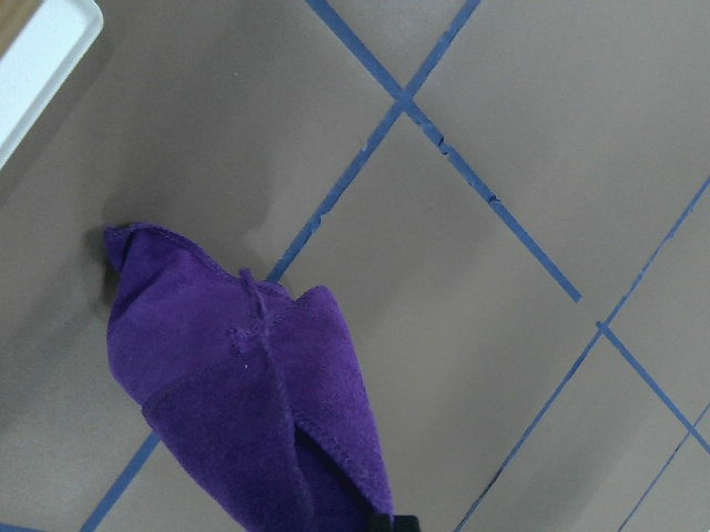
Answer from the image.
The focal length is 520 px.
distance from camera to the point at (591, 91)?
47.1 cm
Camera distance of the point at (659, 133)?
54.3 cm
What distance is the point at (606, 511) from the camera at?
81.3 cm
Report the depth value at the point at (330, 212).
38.1 cm
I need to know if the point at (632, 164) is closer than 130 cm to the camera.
Yes
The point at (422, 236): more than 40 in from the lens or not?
No
